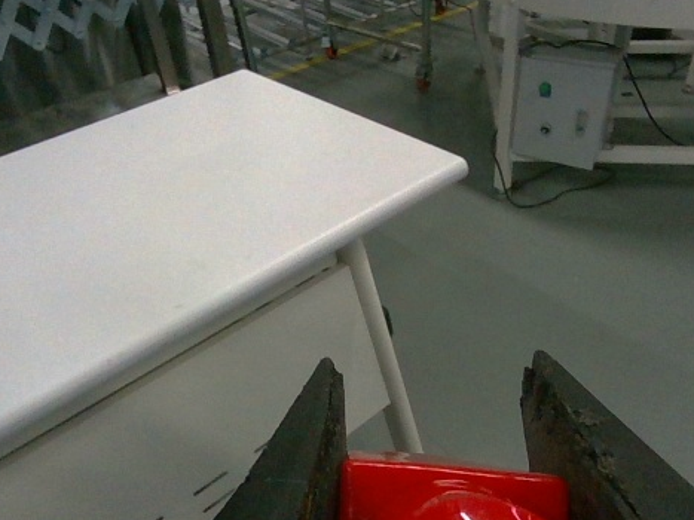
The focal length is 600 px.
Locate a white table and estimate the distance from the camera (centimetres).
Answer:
(104, 231), 66 cm
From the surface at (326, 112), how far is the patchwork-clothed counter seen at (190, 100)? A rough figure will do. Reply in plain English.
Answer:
I don't see any patchwork-clothed counter in this image.
